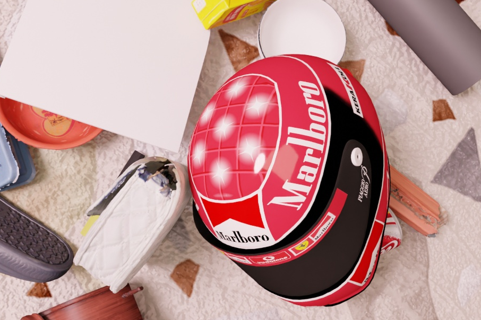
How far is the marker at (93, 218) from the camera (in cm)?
61.3
